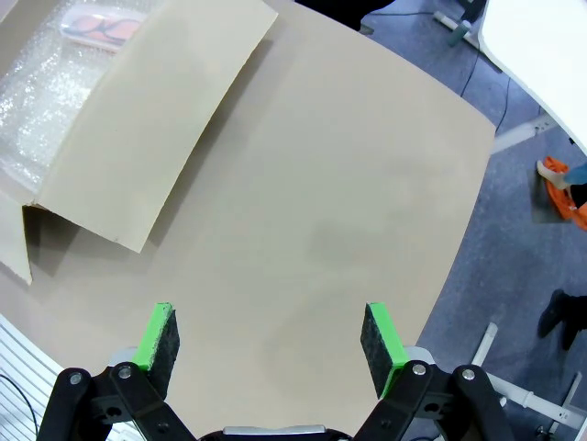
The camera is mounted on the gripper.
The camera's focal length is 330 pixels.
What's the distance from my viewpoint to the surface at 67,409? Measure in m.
0.065 m, roughly.

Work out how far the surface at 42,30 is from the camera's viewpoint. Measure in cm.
34.5 cm.

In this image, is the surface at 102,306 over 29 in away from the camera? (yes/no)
no

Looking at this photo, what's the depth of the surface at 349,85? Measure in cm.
Somewhere near 40.7 cm.

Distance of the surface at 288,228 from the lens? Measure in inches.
The surface at 288,228 sits about 15.0 in away.

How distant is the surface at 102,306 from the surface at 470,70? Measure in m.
Somewhere around 1.837 m.

